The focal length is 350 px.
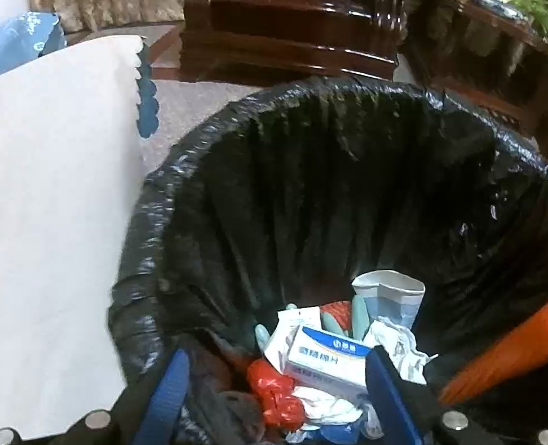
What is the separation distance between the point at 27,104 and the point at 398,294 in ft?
1.573

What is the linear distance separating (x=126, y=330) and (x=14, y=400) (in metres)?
0.090

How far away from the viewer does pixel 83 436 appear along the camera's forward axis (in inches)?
2.31

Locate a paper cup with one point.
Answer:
(388, 294)

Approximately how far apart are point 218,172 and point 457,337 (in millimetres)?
304

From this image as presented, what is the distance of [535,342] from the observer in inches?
6.68

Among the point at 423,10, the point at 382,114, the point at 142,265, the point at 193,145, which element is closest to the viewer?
the point at 142,265

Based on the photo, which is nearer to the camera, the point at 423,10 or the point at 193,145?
the point at 193,145

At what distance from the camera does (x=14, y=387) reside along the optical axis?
13.3cm

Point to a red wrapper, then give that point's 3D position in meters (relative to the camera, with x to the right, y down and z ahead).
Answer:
(272, 390), at (-0.002, 0.153, 0.293)

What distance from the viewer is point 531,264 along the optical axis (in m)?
0.246

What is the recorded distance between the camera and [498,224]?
265 mm

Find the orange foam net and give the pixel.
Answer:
[512,350]

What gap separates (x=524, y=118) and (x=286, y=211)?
5.260 feet

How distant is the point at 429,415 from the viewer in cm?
6.9

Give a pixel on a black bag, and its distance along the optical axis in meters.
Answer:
[331,170], 0.297 meters

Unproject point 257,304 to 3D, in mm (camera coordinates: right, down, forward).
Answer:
(-17, 81, 338)

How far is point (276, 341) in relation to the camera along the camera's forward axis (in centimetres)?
31.8

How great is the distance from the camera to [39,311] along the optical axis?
0.536 ft

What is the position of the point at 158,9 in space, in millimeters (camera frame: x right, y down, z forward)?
(-714, -1360, 1793)

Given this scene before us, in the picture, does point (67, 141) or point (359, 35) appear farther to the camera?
point (359, 35)
